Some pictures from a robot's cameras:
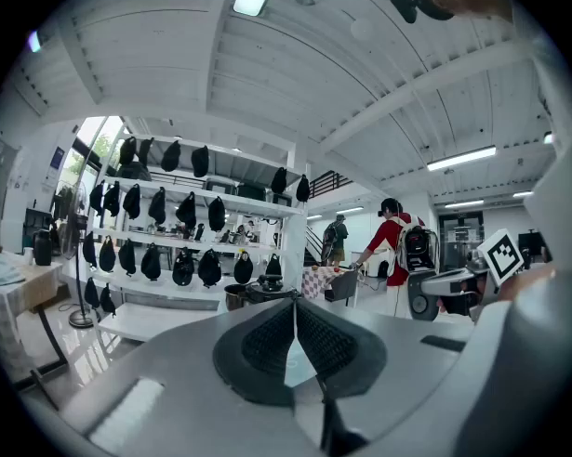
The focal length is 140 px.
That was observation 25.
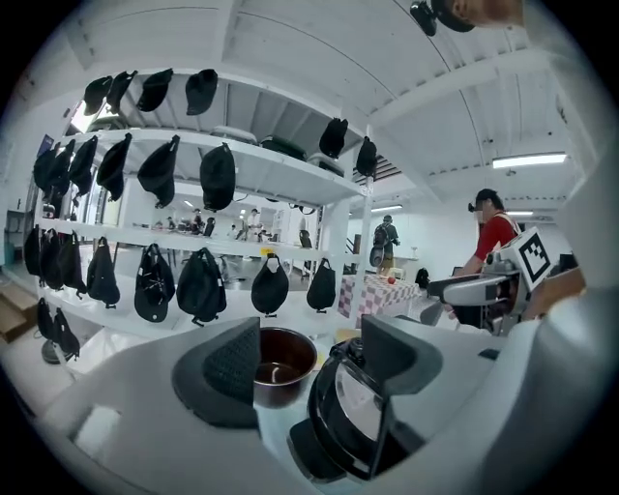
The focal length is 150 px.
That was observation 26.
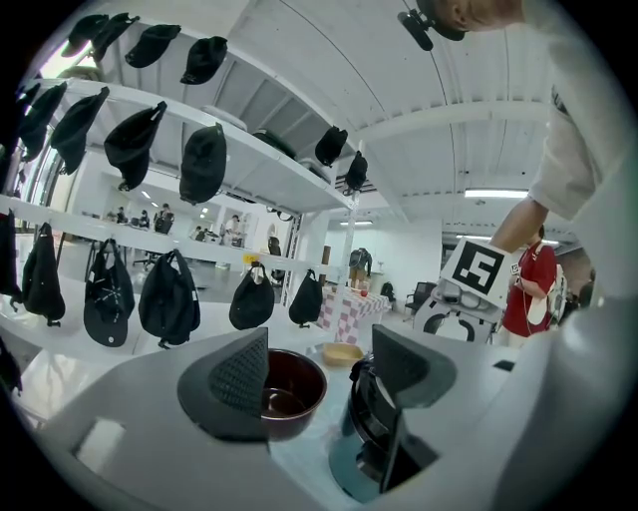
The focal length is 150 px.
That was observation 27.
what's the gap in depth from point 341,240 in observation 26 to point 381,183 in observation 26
231 centimeters.
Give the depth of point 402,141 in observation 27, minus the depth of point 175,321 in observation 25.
67 centimeters.
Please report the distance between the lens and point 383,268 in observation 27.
423 centimeters.
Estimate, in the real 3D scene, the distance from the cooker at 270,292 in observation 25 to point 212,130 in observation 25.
356 centimeters.
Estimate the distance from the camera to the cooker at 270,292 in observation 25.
57 centimeters.
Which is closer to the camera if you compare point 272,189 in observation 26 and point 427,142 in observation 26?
Point 272,189 in observation 26.
